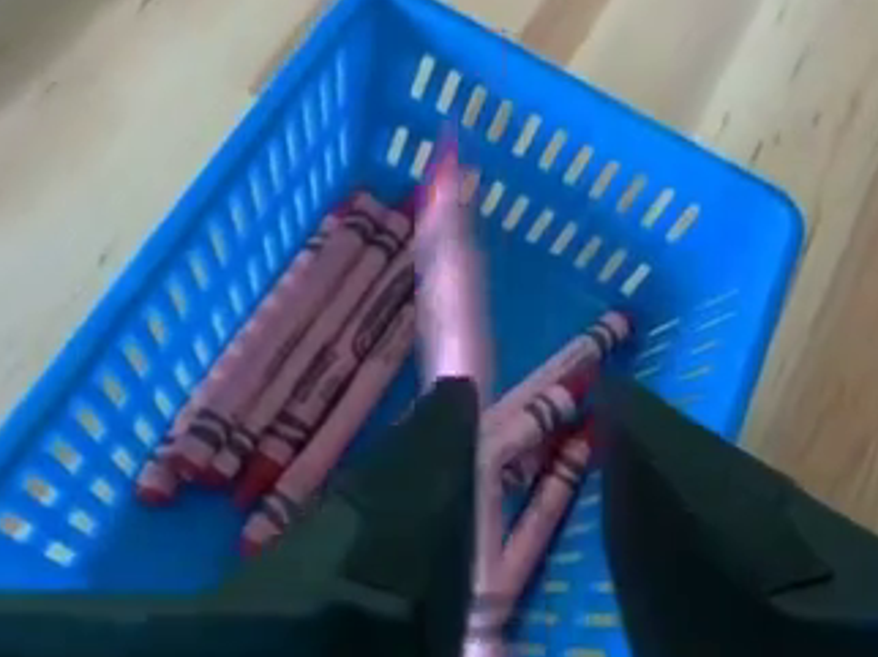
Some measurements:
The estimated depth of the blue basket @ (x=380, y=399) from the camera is 8.2 in.
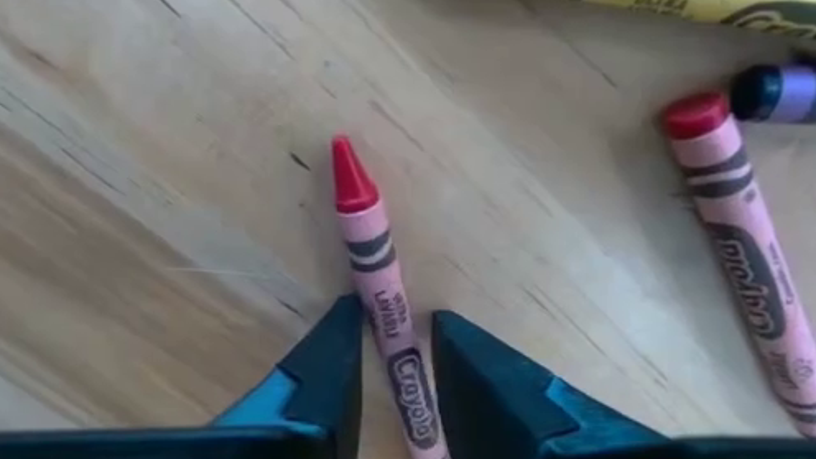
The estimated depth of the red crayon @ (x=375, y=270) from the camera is 3.8 in.
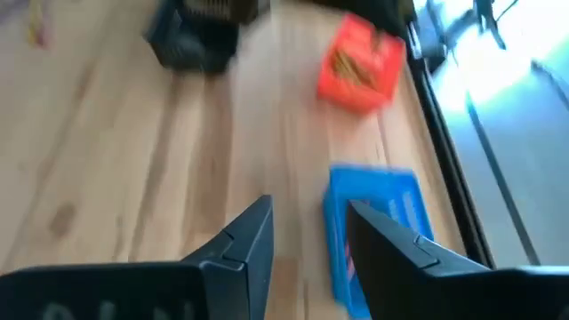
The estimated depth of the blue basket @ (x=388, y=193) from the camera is 14.5 in.
